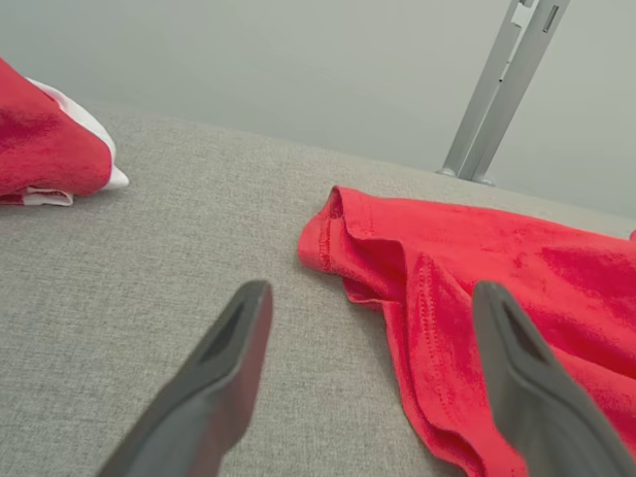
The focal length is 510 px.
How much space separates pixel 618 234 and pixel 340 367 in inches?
13.28

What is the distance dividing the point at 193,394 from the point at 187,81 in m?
0.68

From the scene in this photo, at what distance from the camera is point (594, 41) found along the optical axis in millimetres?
686

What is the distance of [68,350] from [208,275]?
72mm

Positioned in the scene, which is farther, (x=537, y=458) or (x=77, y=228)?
(x=77, y=228)

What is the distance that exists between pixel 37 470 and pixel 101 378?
0.04m

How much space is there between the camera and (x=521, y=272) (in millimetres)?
272

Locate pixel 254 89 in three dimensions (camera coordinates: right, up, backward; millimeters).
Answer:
(-84, 201, -702)

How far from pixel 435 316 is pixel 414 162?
0.57m

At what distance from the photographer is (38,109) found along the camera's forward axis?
243mm

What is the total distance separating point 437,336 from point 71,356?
15.3 cm

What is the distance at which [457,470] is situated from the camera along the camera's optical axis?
0.19 meters

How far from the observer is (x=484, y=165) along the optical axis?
791 millimetres

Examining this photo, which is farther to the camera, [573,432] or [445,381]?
[445,381]

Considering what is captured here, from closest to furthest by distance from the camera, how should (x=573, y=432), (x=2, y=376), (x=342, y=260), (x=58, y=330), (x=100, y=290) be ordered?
1. (x=573, y=432)
2. (x=2, y=376)
3. (x=58, y=330)
4. (x=100, y=290)
5. (x=342, y=260)

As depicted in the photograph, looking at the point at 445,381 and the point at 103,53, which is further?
the point at 103,53

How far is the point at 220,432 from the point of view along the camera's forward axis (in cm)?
7.6

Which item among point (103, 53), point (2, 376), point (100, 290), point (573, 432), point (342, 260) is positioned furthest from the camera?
point (103, 53)

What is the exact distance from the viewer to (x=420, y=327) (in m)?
0.23

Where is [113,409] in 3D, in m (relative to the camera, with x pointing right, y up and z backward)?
(-0.074, -0.062, -0.184)

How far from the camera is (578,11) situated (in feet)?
2.19

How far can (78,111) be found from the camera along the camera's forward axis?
0.30 meters

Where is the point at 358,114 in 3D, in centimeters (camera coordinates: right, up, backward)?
(5.9, 17.5, -72.9)
